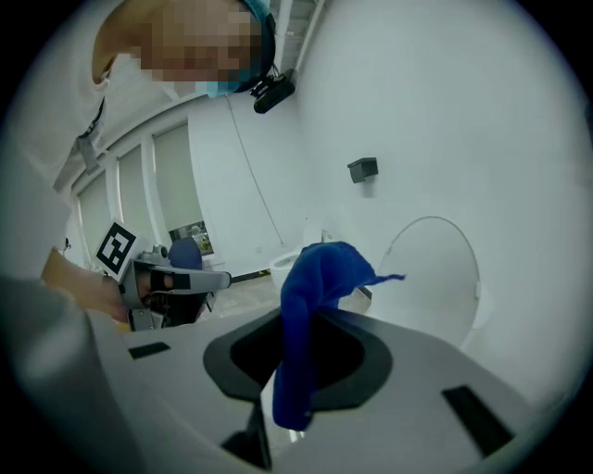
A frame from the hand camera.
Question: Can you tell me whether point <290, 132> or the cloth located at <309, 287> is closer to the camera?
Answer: the cloth located at <309, 287>

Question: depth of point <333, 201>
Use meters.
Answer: ~1.369 m

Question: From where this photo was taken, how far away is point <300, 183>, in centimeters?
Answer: ~178.2 cm

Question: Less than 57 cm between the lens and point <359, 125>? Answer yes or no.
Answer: no

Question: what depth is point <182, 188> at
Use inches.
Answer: ~62.8 in

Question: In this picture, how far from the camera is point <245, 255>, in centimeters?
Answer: ~185.5 cm

